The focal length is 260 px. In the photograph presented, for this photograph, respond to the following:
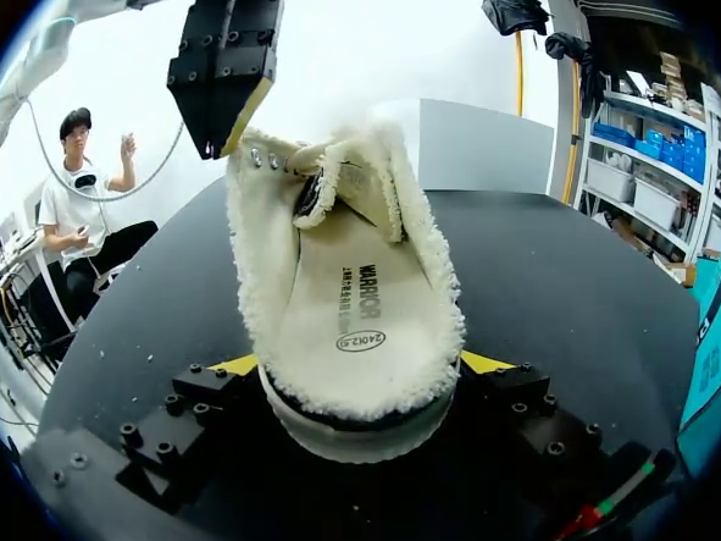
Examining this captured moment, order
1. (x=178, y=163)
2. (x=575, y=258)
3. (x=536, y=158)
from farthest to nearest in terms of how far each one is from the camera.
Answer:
(x=178, y=163) > (x=536, y=158) > (x=575, y=258)

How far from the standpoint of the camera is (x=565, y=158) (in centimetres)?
144.1

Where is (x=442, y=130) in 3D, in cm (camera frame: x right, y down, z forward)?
(11.7, -20.2, 31.6)

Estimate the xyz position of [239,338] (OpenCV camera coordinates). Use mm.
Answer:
(-66, 38, 126)

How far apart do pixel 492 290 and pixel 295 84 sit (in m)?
1.486

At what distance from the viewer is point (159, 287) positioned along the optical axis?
0.165m

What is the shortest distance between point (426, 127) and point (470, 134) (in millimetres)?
75

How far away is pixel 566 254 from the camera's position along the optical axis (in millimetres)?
200

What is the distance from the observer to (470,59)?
1.094 m

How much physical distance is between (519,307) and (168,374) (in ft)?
0.696

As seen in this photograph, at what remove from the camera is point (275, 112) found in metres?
1.186

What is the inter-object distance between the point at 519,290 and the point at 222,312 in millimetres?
202

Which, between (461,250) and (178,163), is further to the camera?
(178,163)

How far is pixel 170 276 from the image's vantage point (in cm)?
17.9

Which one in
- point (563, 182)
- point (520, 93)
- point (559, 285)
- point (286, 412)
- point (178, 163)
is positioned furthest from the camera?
point (563, 182)

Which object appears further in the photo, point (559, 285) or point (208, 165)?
point (208, 165)

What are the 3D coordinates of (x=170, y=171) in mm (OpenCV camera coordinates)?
(-1217, -617, 1205)

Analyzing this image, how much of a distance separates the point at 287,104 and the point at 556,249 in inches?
57.52

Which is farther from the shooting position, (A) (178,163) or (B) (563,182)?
(B) (563,182)

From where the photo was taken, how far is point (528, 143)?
0.339 meters

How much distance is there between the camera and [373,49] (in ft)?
3.465

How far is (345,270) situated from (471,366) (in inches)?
3.15

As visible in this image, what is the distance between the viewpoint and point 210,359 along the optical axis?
0.367ft
